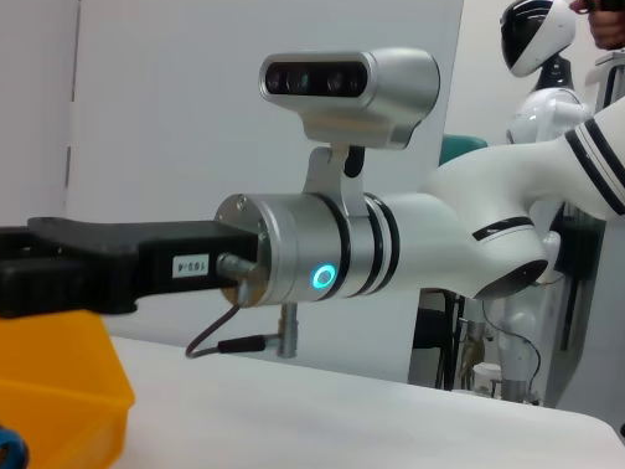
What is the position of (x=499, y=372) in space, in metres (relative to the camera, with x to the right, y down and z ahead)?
(0.503, 0.374, 2.062)

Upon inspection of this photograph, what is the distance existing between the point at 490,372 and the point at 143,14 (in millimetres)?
1585

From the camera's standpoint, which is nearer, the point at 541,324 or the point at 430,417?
the point at 430,417

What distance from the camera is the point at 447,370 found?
7.408 feet

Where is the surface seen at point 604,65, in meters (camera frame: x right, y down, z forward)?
(0.748, -0.435, 1.989)

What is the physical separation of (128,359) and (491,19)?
186.4 cm

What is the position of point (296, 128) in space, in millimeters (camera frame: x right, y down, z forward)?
(-16, -112, 796)

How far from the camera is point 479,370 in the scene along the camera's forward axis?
2.146 metres

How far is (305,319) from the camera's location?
824mm

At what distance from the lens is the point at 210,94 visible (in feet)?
2.628

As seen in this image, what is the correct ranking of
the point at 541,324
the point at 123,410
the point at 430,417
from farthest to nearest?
the point at 541,324 → the point at 430,417 → the point at 123,410

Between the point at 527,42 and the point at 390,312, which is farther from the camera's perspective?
the point at 527,42

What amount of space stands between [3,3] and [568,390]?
5.547ft

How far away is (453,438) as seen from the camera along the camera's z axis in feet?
2.151

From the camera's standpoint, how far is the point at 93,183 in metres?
0.834

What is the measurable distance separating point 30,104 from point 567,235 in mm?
1515

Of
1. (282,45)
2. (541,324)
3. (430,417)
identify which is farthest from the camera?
(541,324)

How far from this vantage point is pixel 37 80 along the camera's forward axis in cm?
74.4

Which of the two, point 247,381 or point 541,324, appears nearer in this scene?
point 247,381

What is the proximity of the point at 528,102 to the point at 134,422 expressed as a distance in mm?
1567

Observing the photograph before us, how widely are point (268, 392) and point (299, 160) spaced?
0.246 m

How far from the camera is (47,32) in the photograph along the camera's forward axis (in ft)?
2.459

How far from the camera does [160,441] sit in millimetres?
577
